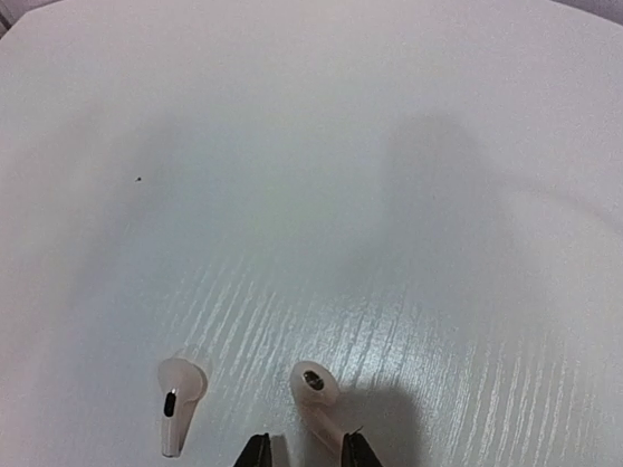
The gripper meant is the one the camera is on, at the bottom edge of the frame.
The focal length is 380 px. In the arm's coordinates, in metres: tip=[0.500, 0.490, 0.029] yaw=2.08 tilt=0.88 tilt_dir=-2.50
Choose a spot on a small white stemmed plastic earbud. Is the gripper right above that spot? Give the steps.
Small white stemmed plastic earbud: at (181, 379)
Spot straight below the gripper: (313, 447)
Gap right in the picture ≈ -0.038 m
Gap up in the picture ≈ 0.021 m
Picture right, in the arm's axes = (cos(yaw), sin(yaw)) = (cos(2.08), sin(2.08)) = (-0.487, 0.873)
Picture up, in the arm's axes = (-sin(yaw), cos(yaw)) = (-0.873, -0.487)
Move = gap right × picture right + gap up × picture up = -0.038 × (-0.487, 0.873) + 0.021 × (-0.873, -0.487) = (0.000, -0.043) m
Goal = tip + move = (0.500, 0.490) + (0.000, -0.043) = (0.500, 0.447) m
Length of the move = √(0.000² + (-0.043)²) = 0.043 m
Lined up (within 0.02 m)? 0.043 ≥ 0.02, so no
